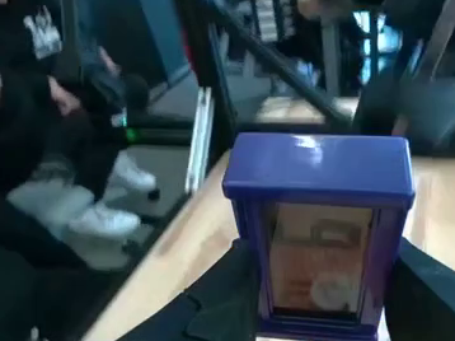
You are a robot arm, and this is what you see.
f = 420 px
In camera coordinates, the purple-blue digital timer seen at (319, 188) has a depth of 8 cm.
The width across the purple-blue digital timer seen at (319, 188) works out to 3 cm.
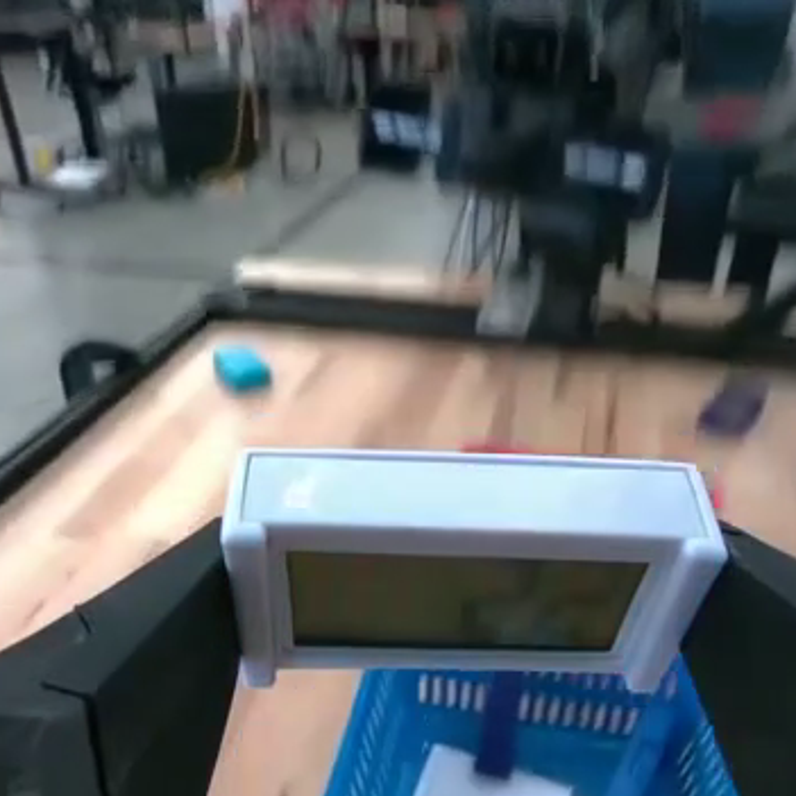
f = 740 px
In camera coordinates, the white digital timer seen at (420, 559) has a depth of 9 cm.
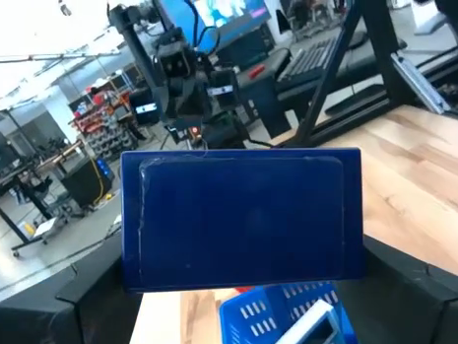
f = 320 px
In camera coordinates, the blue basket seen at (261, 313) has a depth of 33 cm.
